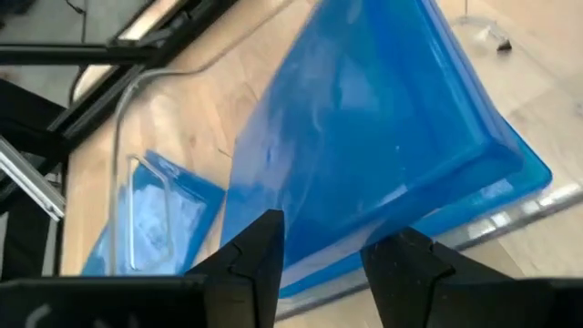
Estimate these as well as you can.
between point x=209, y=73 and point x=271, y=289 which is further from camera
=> Point x=209, y=73.
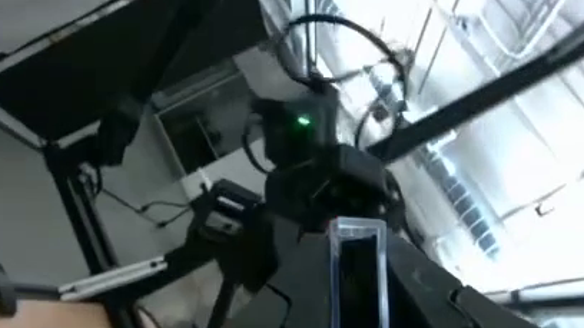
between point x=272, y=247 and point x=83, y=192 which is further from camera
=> Point x=83, y=192.
